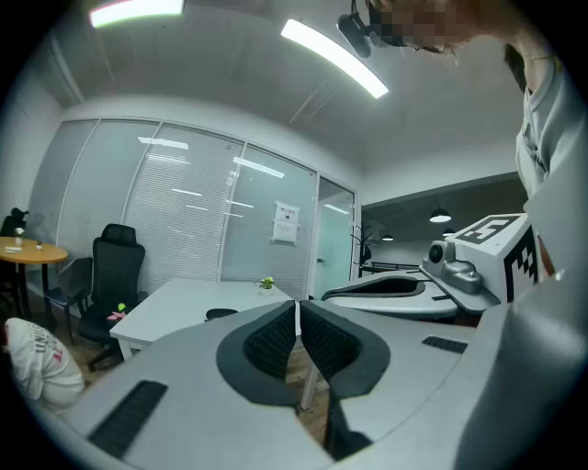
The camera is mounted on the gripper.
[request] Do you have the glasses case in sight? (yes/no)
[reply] no
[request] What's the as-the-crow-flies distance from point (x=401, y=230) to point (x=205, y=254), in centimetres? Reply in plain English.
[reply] approx 472 cm
